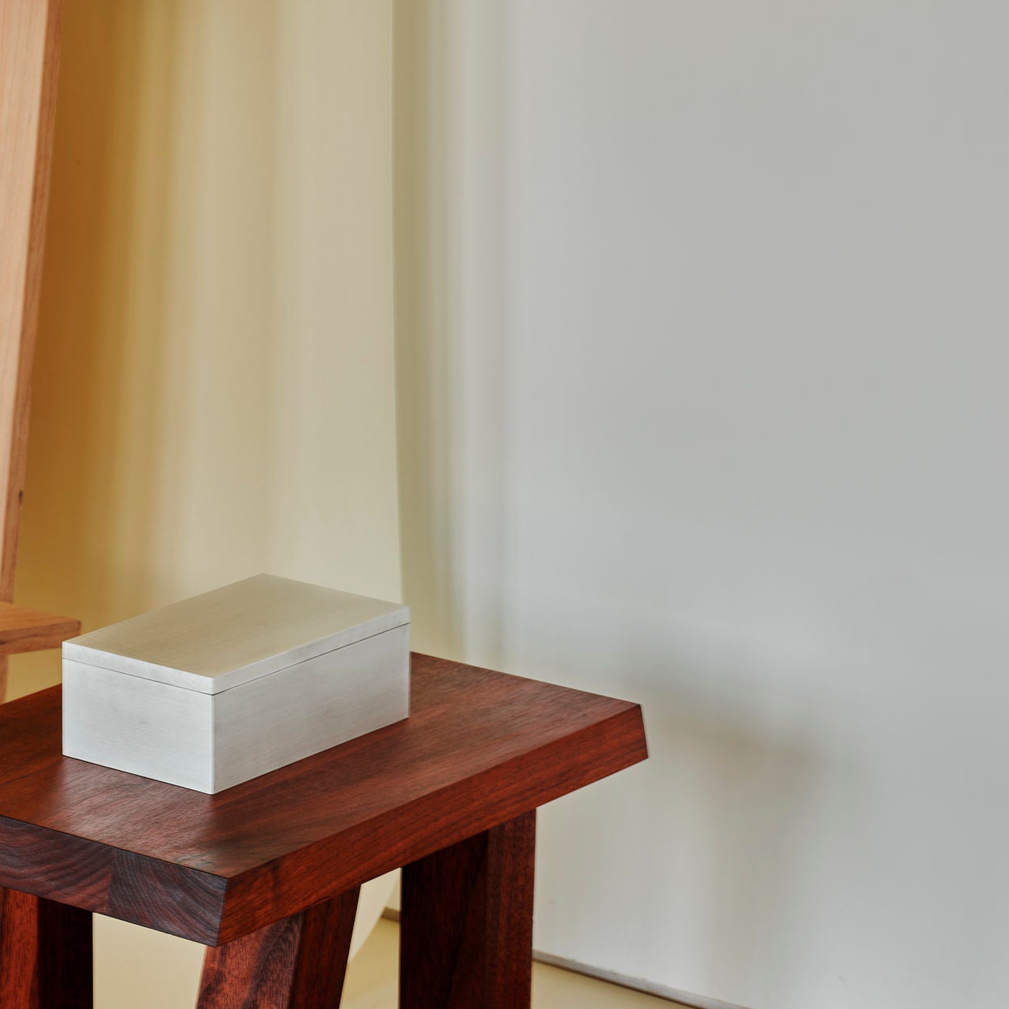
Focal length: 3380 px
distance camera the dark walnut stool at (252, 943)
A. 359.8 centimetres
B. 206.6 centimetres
B
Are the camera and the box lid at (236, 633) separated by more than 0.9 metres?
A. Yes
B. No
A
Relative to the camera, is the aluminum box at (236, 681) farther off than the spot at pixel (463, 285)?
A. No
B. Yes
A
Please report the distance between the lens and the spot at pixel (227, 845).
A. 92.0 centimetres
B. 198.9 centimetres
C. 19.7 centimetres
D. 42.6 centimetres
B
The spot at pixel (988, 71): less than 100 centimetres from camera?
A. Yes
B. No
B
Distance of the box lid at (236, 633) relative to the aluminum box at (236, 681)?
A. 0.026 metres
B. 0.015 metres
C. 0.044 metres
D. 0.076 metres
D
